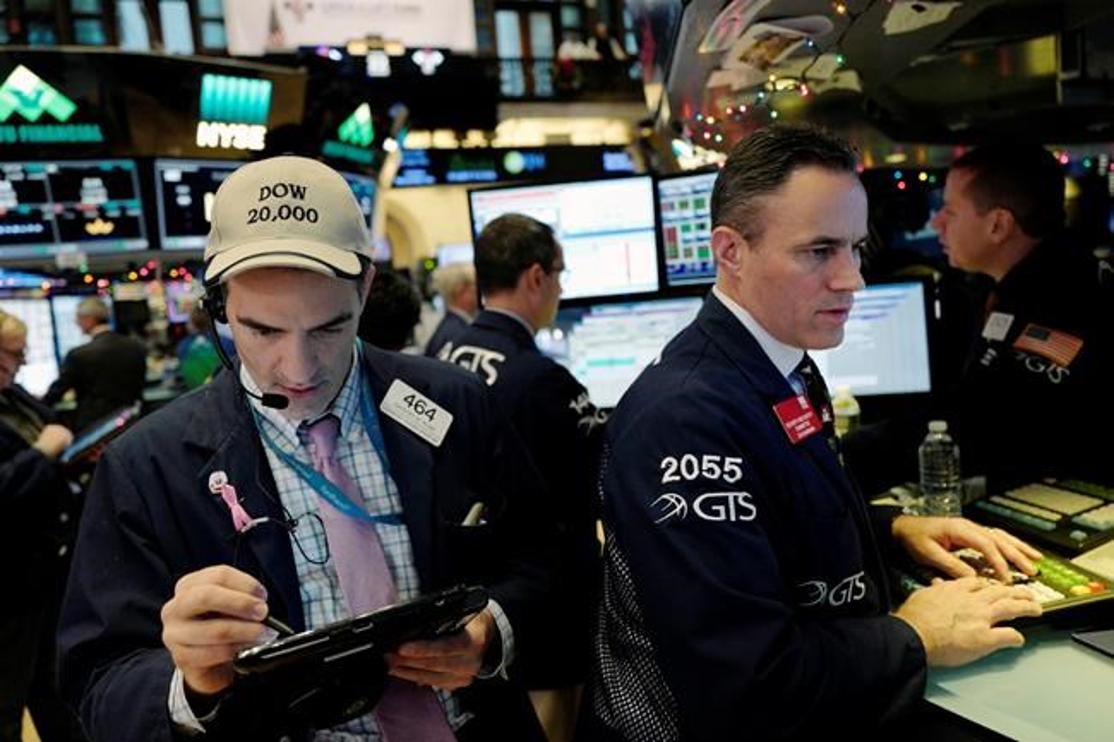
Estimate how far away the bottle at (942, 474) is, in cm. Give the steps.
Endpoints: (937, 420), (941, 516)
Real size: about 15.0 cm
Size in the image = sqrt((941 - 937)^2 + (516 - 420)^2) = 96 px
Focal length: about 870 px
Depth = focal length * real size / size in the image = 870 * 15.0 / 96 = 135.9 cm
